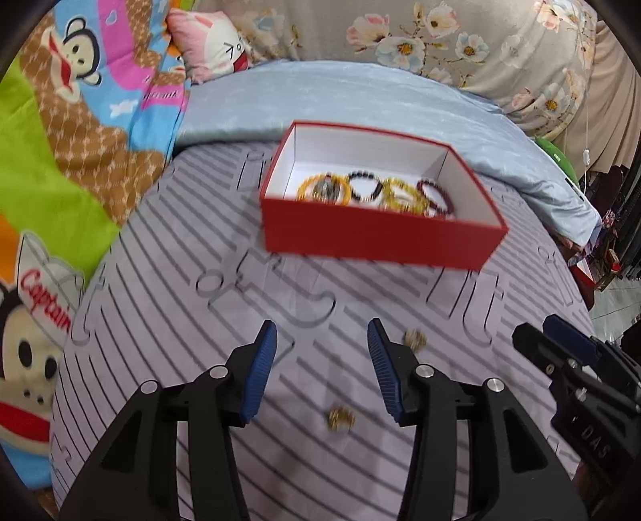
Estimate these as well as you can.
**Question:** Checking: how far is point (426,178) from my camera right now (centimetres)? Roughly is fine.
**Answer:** Maybe 34 centimetres.

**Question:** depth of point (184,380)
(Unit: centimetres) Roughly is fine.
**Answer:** 15 centimetres, roughly.

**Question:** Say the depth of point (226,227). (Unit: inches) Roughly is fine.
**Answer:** The depth is 10 inches.

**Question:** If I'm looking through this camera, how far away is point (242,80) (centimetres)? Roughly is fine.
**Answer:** Estimated at 58 centimetres.

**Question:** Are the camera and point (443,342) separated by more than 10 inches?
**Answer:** no

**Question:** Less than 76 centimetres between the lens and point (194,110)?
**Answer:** yes

